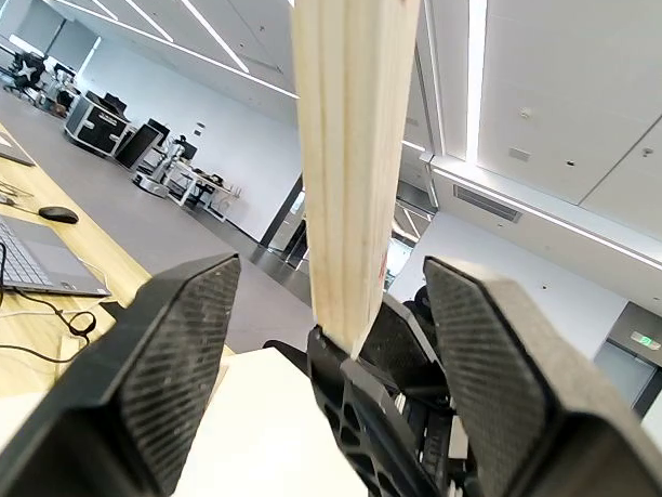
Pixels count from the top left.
The z-distance from the camera to point (360, 238) is 9.3 centimetres.
Taking depth into account, the upright leg at (351, 149) and point (39, 290) are 80.4 centimetres apart.
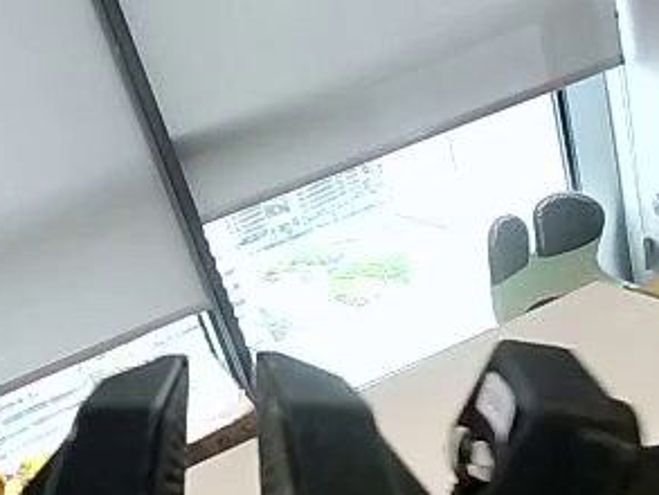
The z-distance from the camera to point (70, 75) is 139.9 centimetres.
Taking depth into account, point (273, 367) and point (48, 174) are 146.1 centimetres apart.
